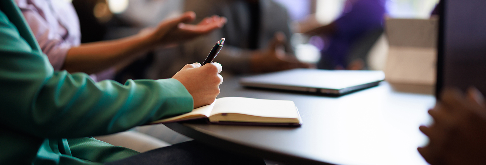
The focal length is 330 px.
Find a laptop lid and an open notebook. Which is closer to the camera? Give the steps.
Laptop lid: at (316, 80), depth ≈ 83.1 cm
Open notebook: at (243, 113), depth ≈ 50.0 cm
Comparison: 50.0 < 83.1
Closer to the camera: open notebook
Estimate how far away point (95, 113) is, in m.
0.474
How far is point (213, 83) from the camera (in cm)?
56.6
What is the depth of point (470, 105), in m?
0.364
